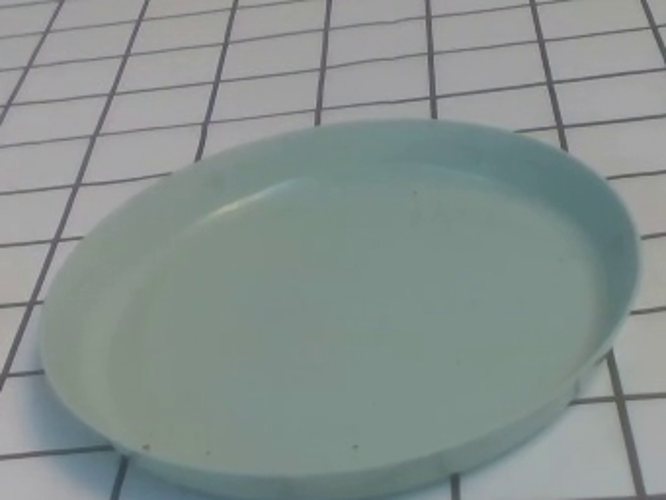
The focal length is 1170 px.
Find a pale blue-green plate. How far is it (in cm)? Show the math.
Pixel: (338, 313)
Edge pixels: (42, 337), (636, 287)
Span in the image = √((636 − 42)² + (337 − 287)²) = 596 px
Real span ≈ 18.0 cm
Distance from the camera = focal length × real span / span in the image = 1170 × 18.0 / 596 = 35.3 cm
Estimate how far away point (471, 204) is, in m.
0.42
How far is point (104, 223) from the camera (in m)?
0.40
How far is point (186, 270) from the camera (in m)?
0.41
